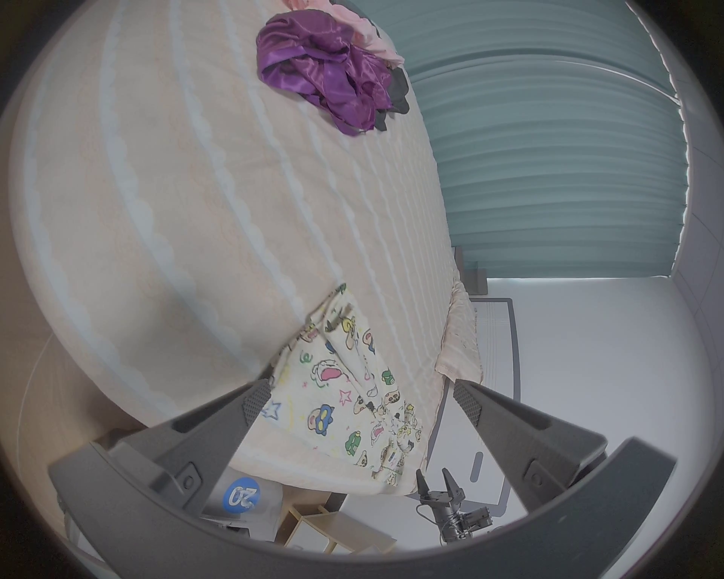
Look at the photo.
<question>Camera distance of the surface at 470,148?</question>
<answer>approximately 1.069 meters</answer>
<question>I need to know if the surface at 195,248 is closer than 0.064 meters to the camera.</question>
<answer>no</answer>
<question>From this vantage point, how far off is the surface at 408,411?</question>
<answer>approximately 0.474 meters</answer>
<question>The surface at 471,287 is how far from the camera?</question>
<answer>approximately 1.611 meters</answer>
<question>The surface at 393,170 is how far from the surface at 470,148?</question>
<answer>approximately 1.142 meters</answer>
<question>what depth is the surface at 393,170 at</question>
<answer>approximately 0.446 meters</answer>
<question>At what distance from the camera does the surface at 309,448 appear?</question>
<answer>approximately 0.205 meters</answer>
